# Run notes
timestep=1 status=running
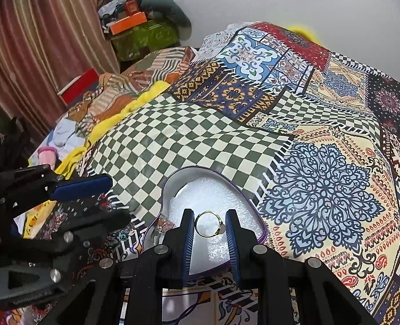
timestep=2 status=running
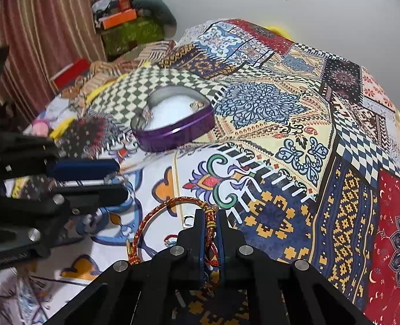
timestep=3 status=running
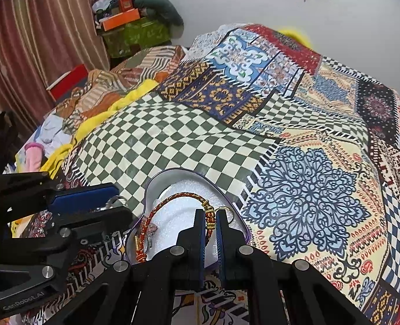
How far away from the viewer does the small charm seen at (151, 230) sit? 14.8 cm
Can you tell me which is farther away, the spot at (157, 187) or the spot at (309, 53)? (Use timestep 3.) The spot at (309, 53)
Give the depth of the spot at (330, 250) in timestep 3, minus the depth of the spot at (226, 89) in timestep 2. -15.1 cm
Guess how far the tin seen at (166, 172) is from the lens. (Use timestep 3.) 16.6 cm
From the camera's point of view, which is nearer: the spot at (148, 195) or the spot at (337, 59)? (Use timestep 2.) The spot at (148, 195)
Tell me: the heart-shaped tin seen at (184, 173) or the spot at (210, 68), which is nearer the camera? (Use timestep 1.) The heart-shaped tin seen at (184, 173)
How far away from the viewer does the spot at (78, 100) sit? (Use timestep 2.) 63.0 cm
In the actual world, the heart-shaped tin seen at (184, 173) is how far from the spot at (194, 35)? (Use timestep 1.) 159.1 cm
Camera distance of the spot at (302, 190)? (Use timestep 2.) 13.8 cm
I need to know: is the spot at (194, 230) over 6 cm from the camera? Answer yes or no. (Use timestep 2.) Yes
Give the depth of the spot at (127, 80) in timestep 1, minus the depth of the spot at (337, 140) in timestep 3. 58.2 cm
